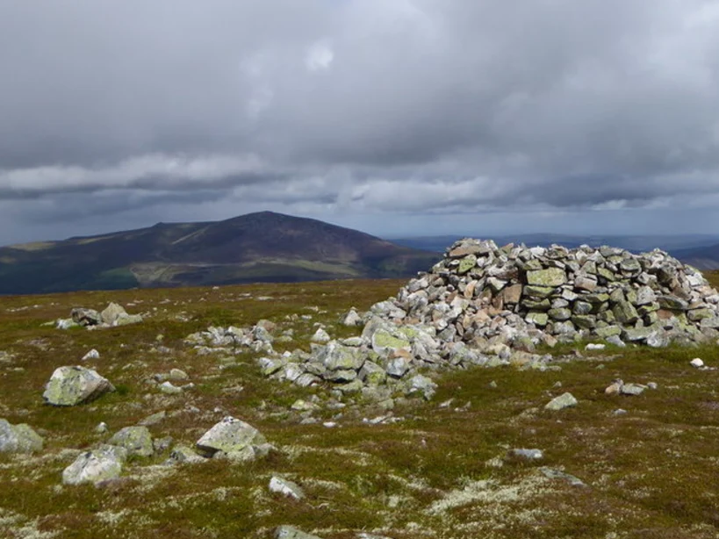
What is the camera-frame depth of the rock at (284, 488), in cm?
591.4
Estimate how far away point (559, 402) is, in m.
8.630
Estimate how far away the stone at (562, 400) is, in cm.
870.0
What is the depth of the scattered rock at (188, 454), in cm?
680.0
